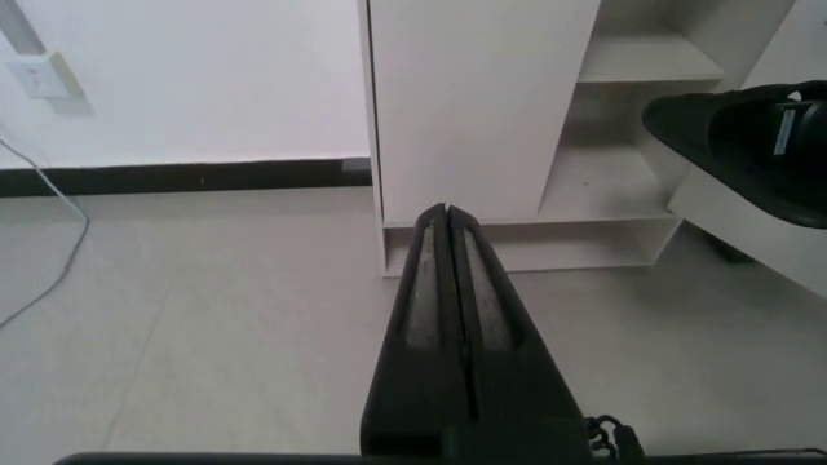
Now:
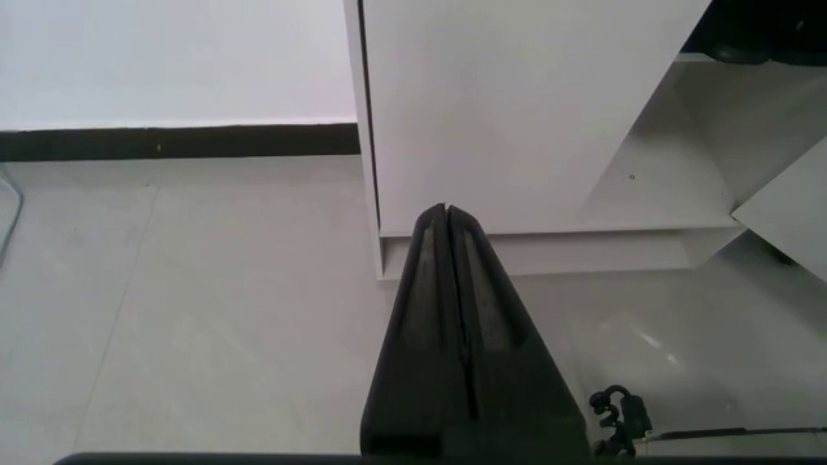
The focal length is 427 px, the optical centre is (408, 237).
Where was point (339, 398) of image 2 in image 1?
[351, 369]
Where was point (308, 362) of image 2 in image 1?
[324, 342]
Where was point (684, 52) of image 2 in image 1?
[597, 76]
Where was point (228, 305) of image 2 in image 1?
[257, 299]
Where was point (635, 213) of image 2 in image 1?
[588, 208]
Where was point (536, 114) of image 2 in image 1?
[494, 118]
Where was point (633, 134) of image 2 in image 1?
[586, 154]
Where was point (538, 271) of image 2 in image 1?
[518, 268]
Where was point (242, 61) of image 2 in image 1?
[276, 107]
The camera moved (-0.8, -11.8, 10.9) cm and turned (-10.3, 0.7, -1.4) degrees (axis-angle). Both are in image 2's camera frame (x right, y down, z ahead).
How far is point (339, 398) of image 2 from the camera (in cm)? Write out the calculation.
Match in image 1: (351, 369)
Lens distortion: small
Without the rotation = (351, 369) rotated by (10.3, -0.7, 1.4) degrees = (346, 287)
Disparity in y = 287 − 398 = -111 px
Pixels from centre = 287 − 237 = 50 px
Depth = (focal length × move down − pixels from centre × move ahead) ÷ disparity = (427 × (-11.8) − 50 × 10.9) ÷ (-111) = (-5038.6 − 545) ÷ (-111) = -5583.6 ÷ (-111) = 50.3 cm
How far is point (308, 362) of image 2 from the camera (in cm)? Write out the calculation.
Match in image 1: (324, 342)
Lens distortion: small
Without the rotation = (324, 342) rotated by (10.3, -0.7, 1.4) degrees = (319, 261)
Disparity in y = 261 − 362 = -101 px
Pixels from centre = 261 − 237 = 24 px
Depth = (focal length × move down − pixels from centre × move ahead) ÷ disparity = (427 × (-11.8) − 24 × 10.9) ÷ (-101) = (-5038.6 − 261.6) ÷ (-101) = -5300.2 ÷ (-101) = 52.5 cm
